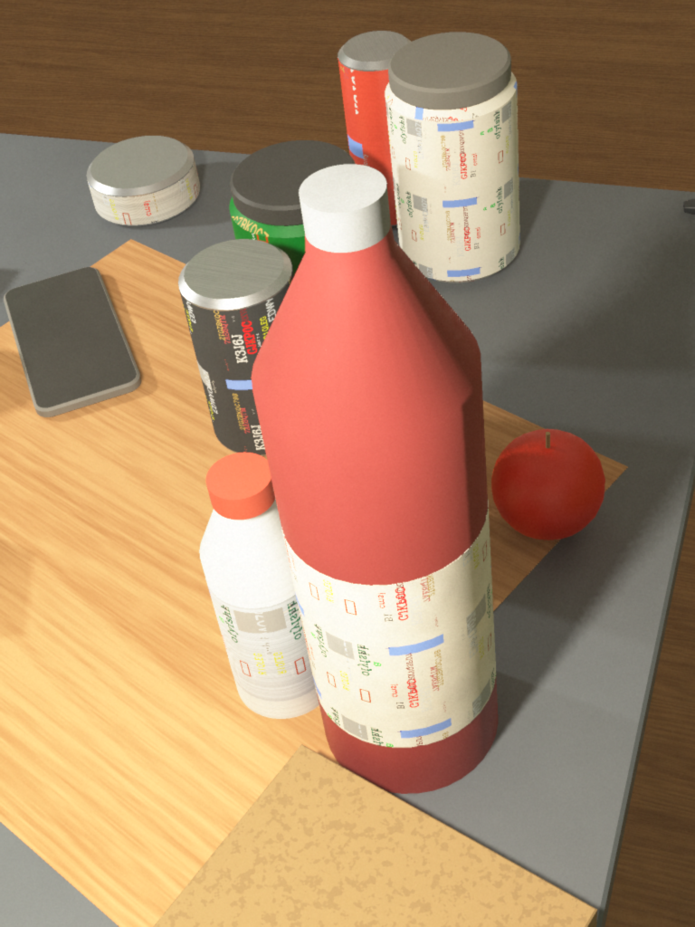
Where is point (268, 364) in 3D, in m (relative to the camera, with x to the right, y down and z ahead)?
(-0.029, -0.037, 0.477)

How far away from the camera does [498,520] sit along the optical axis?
0.743 metres

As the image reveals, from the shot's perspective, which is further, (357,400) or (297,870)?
(297,870)

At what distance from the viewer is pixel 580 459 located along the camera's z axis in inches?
27.41

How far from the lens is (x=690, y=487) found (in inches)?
29.42

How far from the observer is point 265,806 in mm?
598

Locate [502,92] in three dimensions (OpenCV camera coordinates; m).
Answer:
(0.099, -0.237, 0.825)

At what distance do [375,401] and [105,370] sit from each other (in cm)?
44.8

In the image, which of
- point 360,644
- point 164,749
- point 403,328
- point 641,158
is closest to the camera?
point 403,328

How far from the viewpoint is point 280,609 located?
603 millimetres

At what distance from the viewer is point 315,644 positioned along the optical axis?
571 millimetres

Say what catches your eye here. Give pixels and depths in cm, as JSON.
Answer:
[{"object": "phone", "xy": [71, 342], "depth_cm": 89.5}]

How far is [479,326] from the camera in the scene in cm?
87.2

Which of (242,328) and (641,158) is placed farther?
(641,158)

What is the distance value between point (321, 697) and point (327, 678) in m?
0.028

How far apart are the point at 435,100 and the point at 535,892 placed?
0.485 meters

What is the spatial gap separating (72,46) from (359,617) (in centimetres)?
266.8

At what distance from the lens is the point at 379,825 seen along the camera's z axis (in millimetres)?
584
